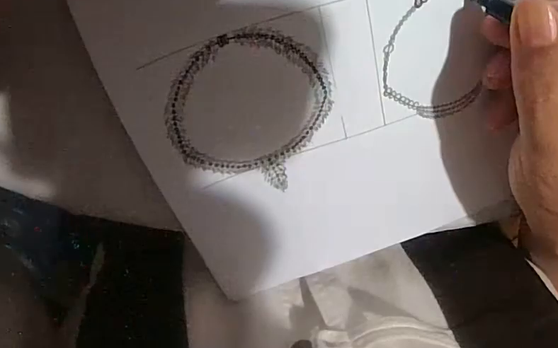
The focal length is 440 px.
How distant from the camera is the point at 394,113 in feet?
0.540

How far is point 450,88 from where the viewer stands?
0.161m

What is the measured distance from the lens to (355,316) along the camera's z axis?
0.674 ft

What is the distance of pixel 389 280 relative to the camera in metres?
0.226

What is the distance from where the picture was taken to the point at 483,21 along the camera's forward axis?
13.8cm

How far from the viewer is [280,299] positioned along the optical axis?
0.221 meters

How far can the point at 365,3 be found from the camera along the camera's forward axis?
13.3cm
